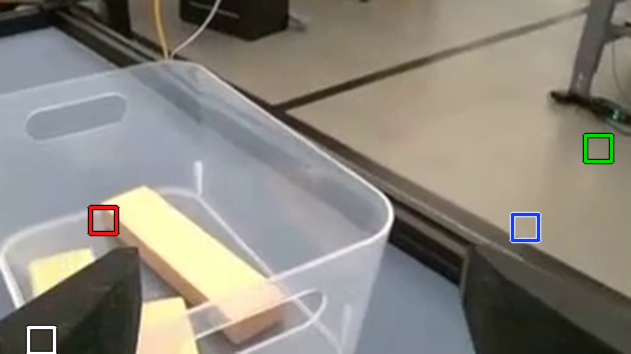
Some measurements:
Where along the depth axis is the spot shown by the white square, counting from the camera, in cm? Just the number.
6.8

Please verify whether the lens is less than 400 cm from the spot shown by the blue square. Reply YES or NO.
YES.

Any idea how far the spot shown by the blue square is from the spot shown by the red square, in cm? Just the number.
168.2

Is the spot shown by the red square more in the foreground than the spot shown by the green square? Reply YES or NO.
YES.

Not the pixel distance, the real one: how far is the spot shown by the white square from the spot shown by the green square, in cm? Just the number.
242.6

